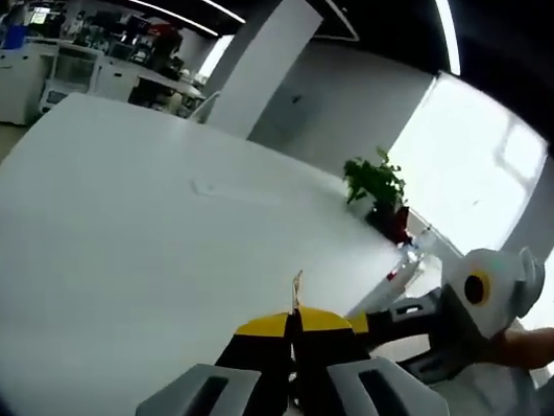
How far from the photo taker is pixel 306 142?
10.101 feet

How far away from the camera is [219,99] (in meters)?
2.444

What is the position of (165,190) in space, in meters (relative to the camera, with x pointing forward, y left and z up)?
(0.393, 0.219, 0.033)

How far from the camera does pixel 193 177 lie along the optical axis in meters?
0.498

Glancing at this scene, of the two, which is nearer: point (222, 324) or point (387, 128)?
point (222, 324)

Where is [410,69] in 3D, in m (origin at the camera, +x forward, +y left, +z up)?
(2.099, -1.746, 1.836)

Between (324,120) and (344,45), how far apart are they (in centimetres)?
142.0

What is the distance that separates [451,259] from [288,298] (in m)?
2.258

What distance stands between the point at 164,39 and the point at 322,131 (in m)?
3.155

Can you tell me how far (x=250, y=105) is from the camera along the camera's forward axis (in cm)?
272.7

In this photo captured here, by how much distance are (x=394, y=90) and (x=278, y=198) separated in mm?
2655

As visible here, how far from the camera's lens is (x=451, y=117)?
6.020ft

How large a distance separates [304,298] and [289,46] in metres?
3.055

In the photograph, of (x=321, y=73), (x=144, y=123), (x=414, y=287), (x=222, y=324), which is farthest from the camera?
(x=321, y=73)

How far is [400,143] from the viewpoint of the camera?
2.279 metres

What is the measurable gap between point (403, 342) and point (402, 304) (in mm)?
314

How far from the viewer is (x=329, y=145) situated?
2857 mm

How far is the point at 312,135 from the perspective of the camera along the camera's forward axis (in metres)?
3.017

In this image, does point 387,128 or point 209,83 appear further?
point 209,83

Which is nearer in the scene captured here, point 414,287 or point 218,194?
point 218,194

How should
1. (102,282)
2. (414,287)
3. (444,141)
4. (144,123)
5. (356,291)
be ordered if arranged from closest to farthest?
1. (102,282)
2. (356,291)
3. (144,123)
4. (414,287)
5. (444,141)

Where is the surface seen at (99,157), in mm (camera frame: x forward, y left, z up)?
(339, 369, 103)

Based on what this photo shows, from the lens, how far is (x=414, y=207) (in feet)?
7.121
